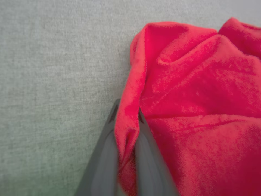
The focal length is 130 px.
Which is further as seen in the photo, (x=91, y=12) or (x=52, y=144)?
(x=91, y=12)

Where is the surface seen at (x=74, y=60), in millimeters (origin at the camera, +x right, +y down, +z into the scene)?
(-46, -31, 108)

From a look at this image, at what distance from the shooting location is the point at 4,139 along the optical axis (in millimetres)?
83

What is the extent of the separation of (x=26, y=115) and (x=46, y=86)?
0.024 metres

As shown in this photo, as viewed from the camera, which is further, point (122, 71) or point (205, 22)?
point (205, 22)

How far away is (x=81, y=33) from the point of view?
0.386 ft

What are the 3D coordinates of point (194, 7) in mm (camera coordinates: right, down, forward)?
(87, -122, 172)

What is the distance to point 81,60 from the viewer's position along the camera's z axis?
0.109 metres

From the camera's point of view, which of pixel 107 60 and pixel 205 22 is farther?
pixel 205 22

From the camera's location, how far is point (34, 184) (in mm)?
82

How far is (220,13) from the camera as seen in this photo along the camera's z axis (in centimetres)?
18.4

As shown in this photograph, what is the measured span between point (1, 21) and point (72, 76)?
0.255 ft

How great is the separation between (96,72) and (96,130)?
0.046 m

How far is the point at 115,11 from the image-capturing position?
0.446 ft

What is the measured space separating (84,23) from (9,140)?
0.110 metres

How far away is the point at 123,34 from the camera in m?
0.128

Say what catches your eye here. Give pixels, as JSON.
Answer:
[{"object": "garment", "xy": [201, 95]}]

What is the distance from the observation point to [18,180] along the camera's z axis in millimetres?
80
